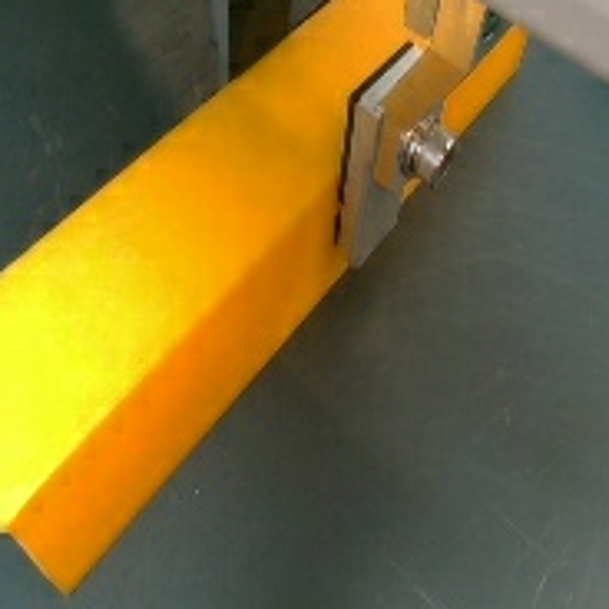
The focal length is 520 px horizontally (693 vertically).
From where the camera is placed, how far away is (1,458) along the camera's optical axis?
8.6 centimetres

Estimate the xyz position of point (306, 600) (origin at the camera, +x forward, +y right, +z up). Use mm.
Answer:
(114, 0, -48)

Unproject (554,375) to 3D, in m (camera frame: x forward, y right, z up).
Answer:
(0.140, 0.065, -0.014)

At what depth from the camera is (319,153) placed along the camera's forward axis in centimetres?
12.4

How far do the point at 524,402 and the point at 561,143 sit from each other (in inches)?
3.20

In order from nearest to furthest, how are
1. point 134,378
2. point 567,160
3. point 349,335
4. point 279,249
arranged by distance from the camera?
point 134,378, point 279,249, point 349,335, point 567,160

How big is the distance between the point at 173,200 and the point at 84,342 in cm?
3.1

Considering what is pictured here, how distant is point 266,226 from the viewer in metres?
0.113

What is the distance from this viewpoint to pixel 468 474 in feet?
0.418

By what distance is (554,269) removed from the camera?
15.6 centimetres

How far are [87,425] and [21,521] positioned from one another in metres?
0.016

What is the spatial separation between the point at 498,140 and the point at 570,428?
3.20 inches

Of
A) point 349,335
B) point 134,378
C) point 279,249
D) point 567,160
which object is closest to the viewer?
point 134,378

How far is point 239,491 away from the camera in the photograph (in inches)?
4.90

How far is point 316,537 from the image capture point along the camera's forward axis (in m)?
0.120

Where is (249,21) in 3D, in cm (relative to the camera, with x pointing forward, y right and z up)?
(12.9, -1.4, 5.4)

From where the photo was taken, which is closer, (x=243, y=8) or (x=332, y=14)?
(x=243, y=8)

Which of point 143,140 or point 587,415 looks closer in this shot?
point 587,415

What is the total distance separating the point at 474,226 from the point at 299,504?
8.6 centimetres

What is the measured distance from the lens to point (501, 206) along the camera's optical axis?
16.7 centimetres

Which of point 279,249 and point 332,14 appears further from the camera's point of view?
point 332,14

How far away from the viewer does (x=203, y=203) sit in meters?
0.114

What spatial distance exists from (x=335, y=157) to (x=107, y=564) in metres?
0.088
